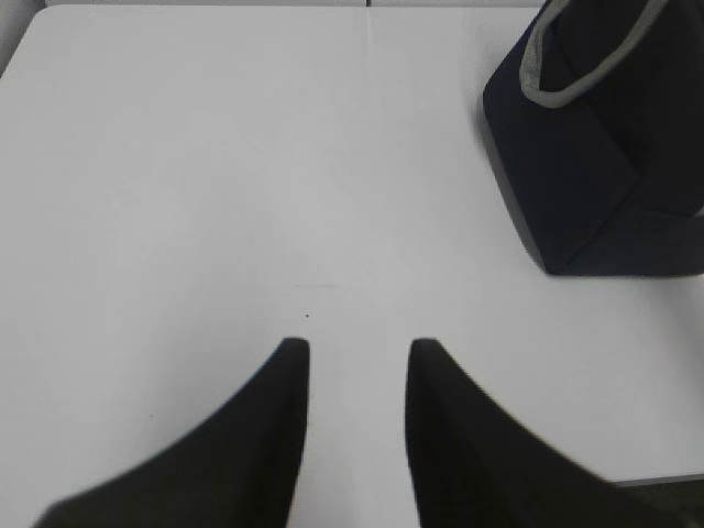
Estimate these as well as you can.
(1) In this picture, how far from the camera is the spot at pixel [155, 413]?
Solution: Around 14.0 in.
(2) For this image, is the spot at pixel [559, 261] less than 8 in away from the camera? True or false?
Solution: false
(3) Depth reading at the spot at pixel [372, 441]?
Solution: 13.8 in, roughly.
(4) Let me check the distance from the spot at pixel [559, 261] to the spot at pixel [612, 200].
Solution: It comes to 2.8 in.
(5) How far does the camera sit from the spot at pixel [612, 200]?
Solution: It's 14.8 in away.
(6) Which sits further from the lens, the spot at pixel [504, 158] or the spot at pixel [700, 494]?
Solution: The spot at pixel [504, 158], by depth.
